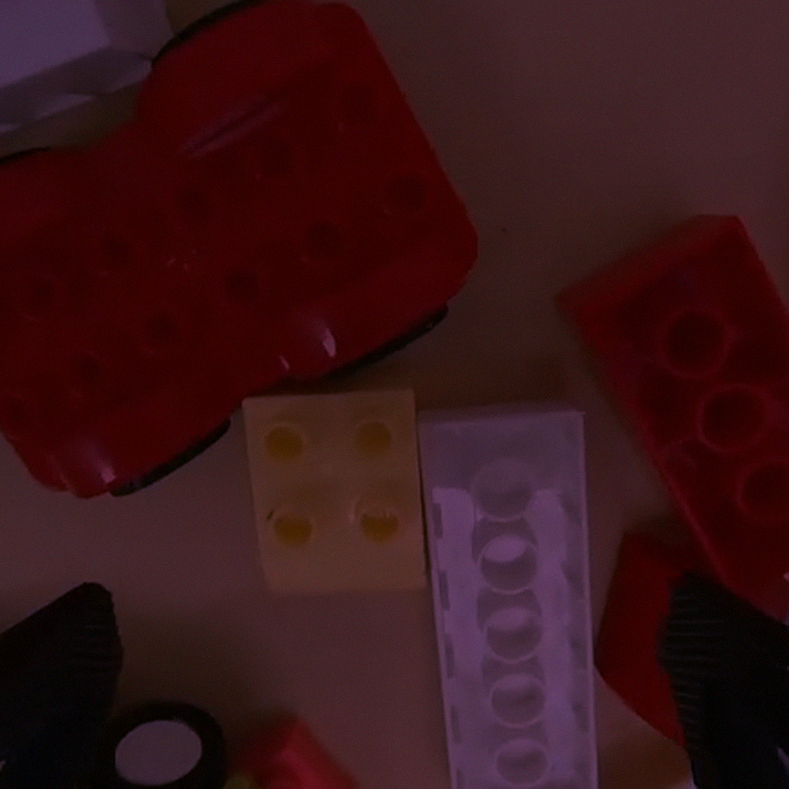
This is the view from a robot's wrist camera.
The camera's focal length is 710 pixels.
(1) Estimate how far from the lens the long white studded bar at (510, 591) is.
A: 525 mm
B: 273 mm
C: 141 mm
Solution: C
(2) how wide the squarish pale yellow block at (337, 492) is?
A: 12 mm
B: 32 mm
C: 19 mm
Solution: B
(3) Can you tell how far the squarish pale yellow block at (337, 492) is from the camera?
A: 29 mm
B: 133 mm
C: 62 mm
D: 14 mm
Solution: B
